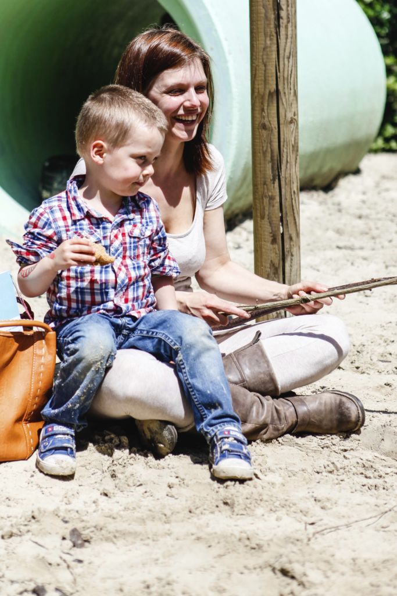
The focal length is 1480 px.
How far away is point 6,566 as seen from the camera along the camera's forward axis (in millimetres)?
3756

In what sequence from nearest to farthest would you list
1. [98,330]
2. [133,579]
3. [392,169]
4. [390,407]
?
[133,579], [98,330], [390,407], [392,169]

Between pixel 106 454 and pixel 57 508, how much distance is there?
587mm

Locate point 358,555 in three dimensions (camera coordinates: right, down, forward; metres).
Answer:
(0.41, 0.66, 3.79)

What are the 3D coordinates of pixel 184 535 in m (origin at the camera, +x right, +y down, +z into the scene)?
(-0.04, 0.64, 3.99)

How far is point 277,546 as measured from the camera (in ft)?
12.7

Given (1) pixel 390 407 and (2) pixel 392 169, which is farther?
(2) pixel 392 169

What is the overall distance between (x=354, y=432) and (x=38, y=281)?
1.38 metres

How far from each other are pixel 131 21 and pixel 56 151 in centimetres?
173

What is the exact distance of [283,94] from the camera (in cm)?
614

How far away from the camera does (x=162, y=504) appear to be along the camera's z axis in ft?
14.1

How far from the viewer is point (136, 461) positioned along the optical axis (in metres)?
4.73

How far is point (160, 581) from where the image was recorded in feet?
11.8

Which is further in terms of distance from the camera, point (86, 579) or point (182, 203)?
point (182, 203)

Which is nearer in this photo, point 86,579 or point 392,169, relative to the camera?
point 86,579

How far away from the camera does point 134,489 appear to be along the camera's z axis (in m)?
4.47

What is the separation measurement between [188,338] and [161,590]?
1.20 meters

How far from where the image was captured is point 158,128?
4.73 meters

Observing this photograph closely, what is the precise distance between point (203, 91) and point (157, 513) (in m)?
1.81

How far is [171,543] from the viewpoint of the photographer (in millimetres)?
3925

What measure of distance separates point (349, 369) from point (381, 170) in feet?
27.0

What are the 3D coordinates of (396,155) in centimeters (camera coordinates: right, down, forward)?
(207, -150, 1553)

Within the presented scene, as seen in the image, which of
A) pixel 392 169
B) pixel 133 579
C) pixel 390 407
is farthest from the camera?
pixel 392 169
